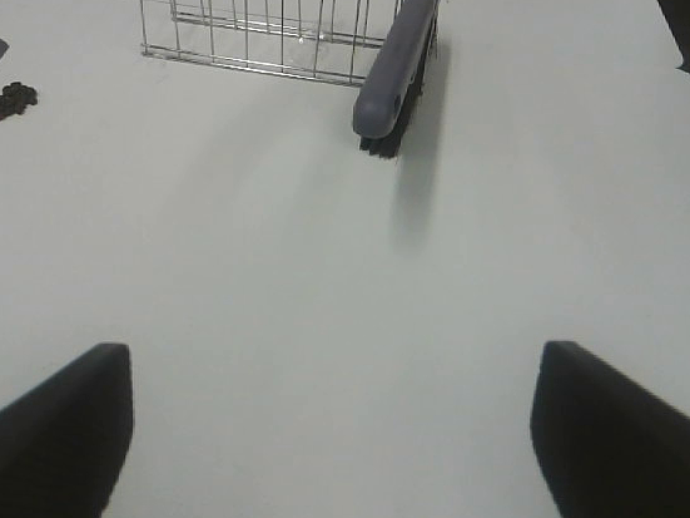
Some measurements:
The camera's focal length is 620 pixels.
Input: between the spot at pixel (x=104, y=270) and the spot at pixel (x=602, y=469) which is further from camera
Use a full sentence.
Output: Looking at the spot at pixel (x=104, y=270) and the spot at pixel (x=602, y=469), the one further back is the spot at pixel (x=104, y=270).
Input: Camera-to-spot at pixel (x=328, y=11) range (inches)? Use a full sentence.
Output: From where the picture was taken, the spot at pixel (x=328, y=11) is about 29.0 inches away.
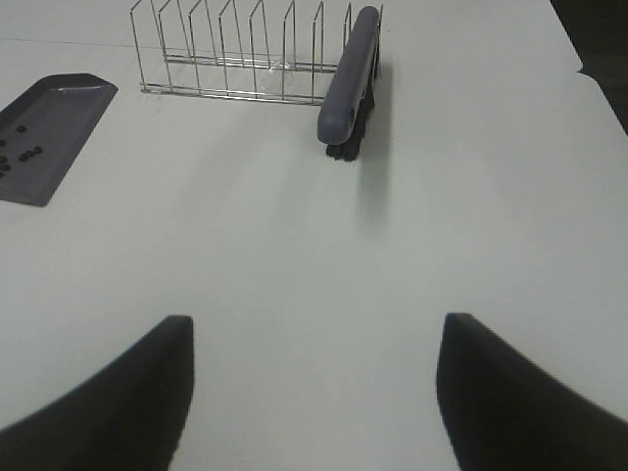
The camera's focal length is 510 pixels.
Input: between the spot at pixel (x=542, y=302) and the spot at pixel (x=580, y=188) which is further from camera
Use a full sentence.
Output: Looking at the spot at pixel (x=542, y=302) and the spot at pixel (x=580, y=188), the one further back is the spot at pixel (x=580, y=188).
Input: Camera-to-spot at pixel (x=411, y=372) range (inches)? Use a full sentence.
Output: From where the picture was taken, the spot at pixel (x=411, y=372) is about 15.6 inches away.
